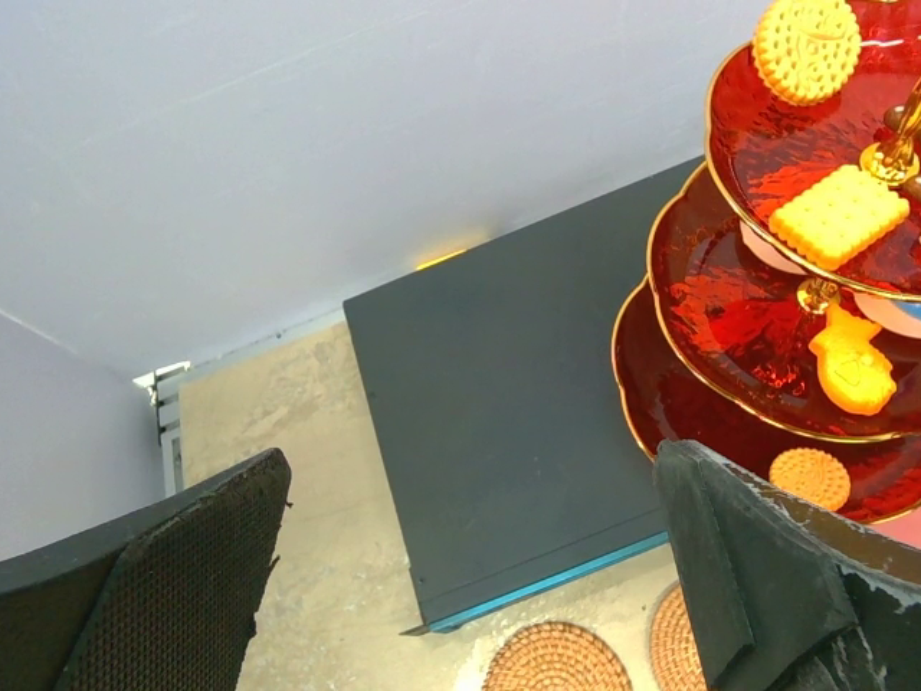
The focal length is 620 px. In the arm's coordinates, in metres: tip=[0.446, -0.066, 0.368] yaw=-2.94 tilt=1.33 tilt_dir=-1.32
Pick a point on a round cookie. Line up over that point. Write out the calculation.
Round cookie: pixel (808, 32)
Going straight down, the gripper lands at: (590, 610)
Error right in the image ~ 0.129 m
Error up in the image ~ 0.199 m
Image right, in the arm's axes = (cos(yaw), sin(yaw)) = (cos(-2.94), sin(-2.94)) = (-0.980, -0.200)
Image up, in the arm's axes = (-sin(yaw), cos(yaw)) = (0.200, -0.980)
Move = error right * image right + error up * image up = 0.129 * (-0.980, -0.200) + 0.199 * (0.200, -0.980) = (-0.087, -0.221) m
New position = tip + move = (0.446, -0.066) + (-0.087, -0.221) = (0.359, -0.287) m
Distance to move = sqrt((-0.087)**2 + (-0.221)**2) = 0.238 m
Lined up to begin with (within 0.02 m)? 0.238 >= 0.02, so no
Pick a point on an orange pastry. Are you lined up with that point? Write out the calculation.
Orange pastry: pixel (854, 367)
Going straight down, the gripper lands at: (590, 610)
Error right in the image ~ 0.154 m
Error up in the image ~ 0.094 m
Image right, in the arm's axes = (cos(yaw), sin(yaw)) = (cos(-2.94), sin(-2.94)) = (-0.980, -0.200)
Image up, in the arm's axes = (-sin(yaw), cos(yaw)) = (0.200, -0.980)
Move = error right * image right + error up * image up = 0.154 * (-0.980, -0.200) + 0.094 * (0.200, -0.980) = (-0.132, -0.123) m
New position = tip + move = (0.446, -0.066) + (-0.132, -0.123) = (0.314, -0.189) m
Distance to move = sqrt((-0.132)**2 + (-0.123)**2) = 0.180 m
Lined up (within 0.02 m)? 0.180 >= 0.02, so no
